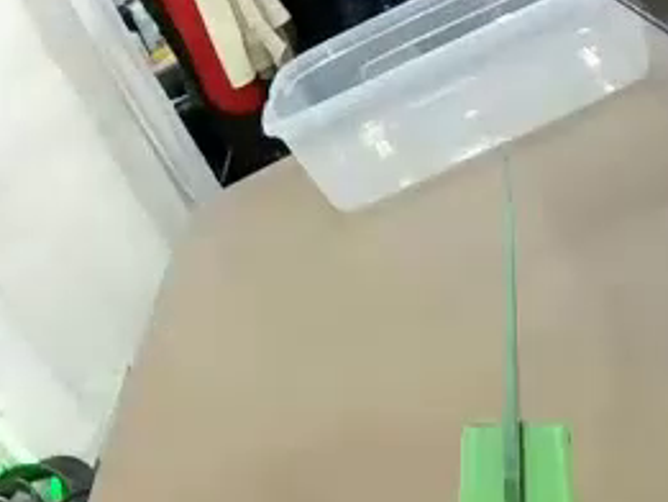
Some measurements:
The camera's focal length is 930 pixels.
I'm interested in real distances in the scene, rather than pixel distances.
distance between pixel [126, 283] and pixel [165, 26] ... 0.61 m
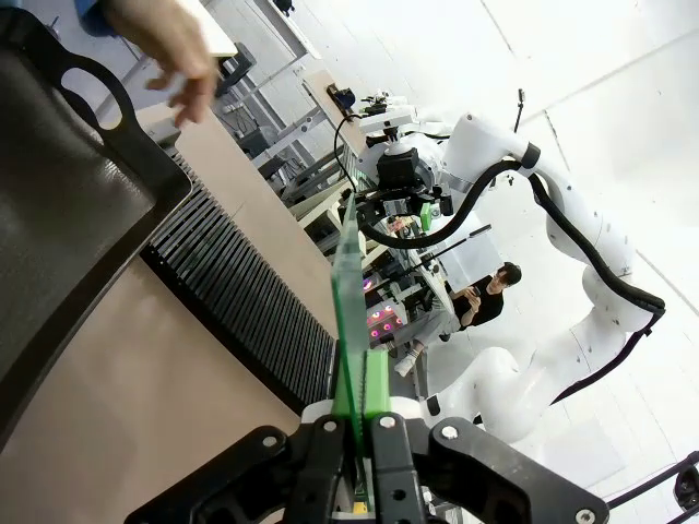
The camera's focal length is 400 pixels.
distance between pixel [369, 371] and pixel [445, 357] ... 4.08 m
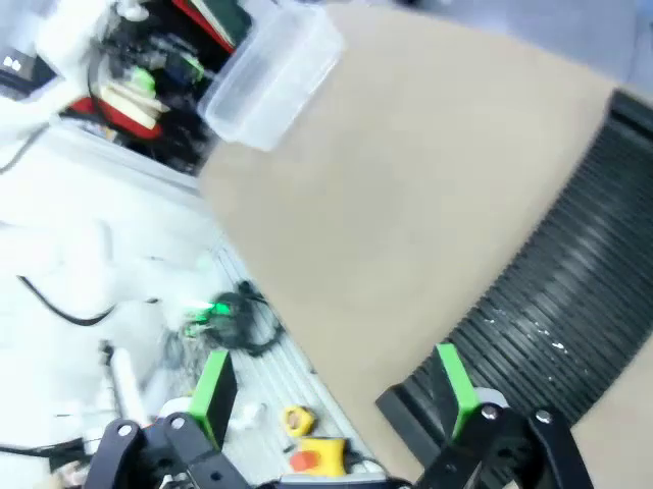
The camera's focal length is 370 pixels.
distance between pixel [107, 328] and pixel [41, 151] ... 0.97 m
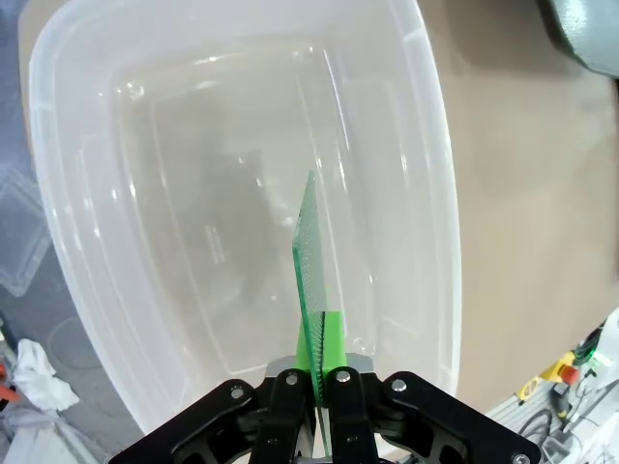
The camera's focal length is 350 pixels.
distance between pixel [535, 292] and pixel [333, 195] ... 0.31 m
